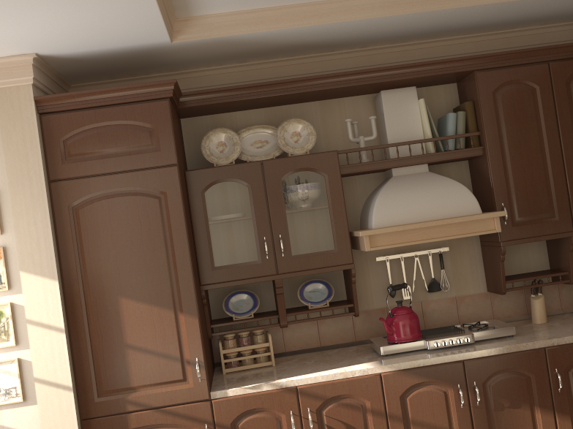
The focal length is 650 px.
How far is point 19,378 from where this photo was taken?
115 inches

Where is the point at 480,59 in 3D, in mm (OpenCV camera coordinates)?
(1026, -821, 3451)

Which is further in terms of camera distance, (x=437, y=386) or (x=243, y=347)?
(x=243, y=347)

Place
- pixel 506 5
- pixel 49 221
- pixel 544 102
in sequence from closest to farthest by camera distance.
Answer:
pixel 49 221 → pixel 506 5 → pixel 544 102

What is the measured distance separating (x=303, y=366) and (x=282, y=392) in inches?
11.5

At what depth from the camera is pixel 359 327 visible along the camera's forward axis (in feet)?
12.1

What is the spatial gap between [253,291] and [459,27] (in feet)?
6.06

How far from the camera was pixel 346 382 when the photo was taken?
3.08 meters

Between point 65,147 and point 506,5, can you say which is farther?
point 506,5

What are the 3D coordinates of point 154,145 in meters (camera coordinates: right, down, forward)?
(-0.62, -0.32, 3.05)

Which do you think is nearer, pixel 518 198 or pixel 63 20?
pixel 63 20

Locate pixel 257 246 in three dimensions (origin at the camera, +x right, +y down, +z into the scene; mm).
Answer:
(-152, 167, 3361)

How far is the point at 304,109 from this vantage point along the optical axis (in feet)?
12.2

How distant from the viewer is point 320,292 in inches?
140

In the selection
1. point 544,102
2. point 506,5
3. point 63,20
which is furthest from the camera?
point 544,102

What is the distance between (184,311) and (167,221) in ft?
1.42

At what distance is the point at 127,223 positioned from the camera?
9.92ft

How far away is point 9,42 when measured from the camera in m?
2.75

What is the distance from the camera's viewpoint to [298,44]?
3420mm

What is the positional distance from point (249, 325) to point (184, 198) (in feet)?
3.00

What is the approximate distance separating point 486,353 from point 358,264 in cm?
87

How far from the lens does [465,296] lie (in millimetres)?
3733

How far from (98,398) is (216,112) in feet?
5.32
